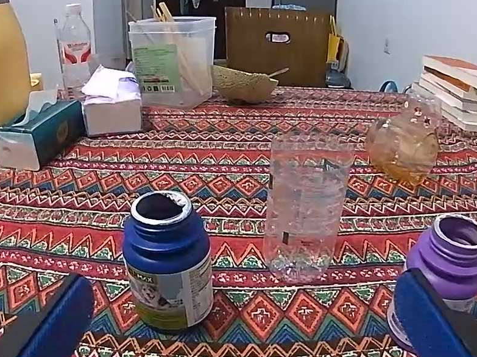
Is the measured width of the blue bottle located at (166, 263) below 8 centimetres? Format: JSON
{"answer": true}
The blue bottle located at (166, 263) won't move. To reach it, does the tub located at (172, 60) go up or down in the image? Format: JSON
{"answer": "down"}
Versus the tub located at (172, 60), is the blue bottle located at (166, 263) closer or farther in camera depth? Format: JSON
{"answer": "closer"}
